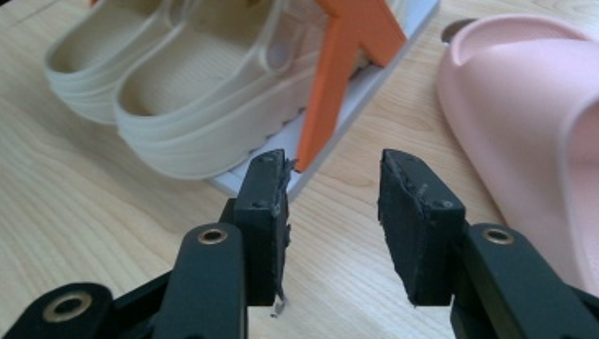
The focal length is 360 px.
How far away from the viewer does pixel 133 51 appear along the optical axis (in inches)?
9.56

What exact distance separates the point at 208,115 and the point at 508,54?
6.43 inches

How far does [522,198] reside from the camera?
172 millimetres

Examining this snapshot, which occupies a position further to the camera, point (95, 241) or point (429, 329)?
point (95, 241)

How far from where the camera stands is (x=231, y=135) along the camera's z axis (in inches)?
8.36

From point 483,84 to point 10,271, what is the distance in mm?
311

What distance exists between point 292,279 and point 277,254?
0.126 metres

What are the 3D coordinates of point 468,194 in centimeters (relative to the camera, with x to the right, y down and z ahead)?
(9.9, 1.4, 20.7)

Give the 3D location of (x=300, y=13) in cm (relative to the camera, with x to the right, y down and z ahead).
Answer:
(0.1, -8.9, 20.1)

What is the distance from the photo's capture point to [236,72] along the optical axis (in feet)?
0.657

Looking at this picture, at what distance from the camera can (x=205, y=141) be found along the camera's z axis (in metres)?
0.205

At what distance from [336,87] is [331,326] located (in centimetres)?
13.0

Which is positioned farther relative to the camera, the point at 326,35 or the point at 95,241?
the point at 95,241

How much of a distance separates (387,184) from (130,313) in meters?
0.071

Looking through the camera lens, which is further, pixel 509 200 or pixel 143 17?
pixel 143 17

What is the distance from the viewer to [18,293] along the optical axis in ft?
0.728

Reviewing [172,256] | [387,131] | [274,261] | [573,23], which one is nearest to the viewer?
[274,261]

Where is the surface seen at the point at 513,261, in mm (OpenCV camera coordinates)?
(38, 16, 63)

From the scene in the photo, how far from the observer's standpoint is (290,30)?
8.02 inches

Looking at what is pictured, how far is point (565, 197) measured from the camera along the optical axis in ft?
0.491

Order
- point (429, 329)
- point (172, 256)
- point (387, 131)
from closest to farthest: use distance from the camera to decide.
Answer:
point (429, 329) → point (172, 256) → point (387, 131)

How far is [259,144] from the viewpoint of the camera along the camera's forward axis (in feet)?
0.768

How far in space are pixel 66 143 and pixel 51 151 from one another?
0.041 feet
